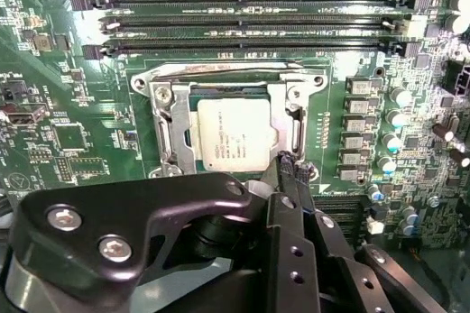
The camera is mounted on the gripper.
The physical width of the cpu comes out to five centimetres.
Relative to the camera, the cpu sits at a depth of twenty centimetres.
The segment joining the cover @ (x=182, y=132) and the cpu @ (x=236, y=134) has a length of three centimetres.
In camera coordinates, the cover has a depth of nineteen centimetres.
